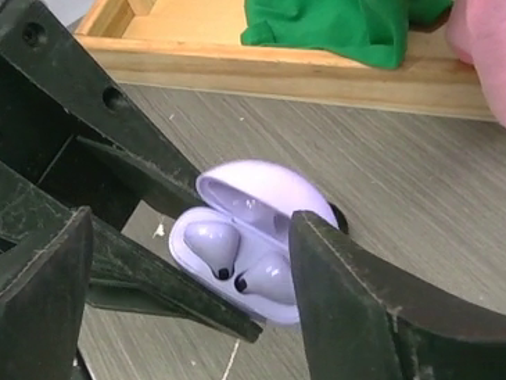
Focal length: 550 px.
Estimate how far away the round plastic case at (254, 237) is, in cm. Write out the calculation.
Physical size ≈ 4.2 cm
Endpoints: (225, 295), (289, 169)
Size in pixels = sqrt((289 - 225)^2 + (295 - 169)^2) = 141 px
Depth = focal length * physical size / size in pixels = 550 * 4.2 / 141 = 16.4 cm
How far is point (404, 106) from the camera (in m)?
0.447
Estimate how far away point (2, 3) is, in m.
0.170
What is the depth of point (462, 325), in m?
0.069
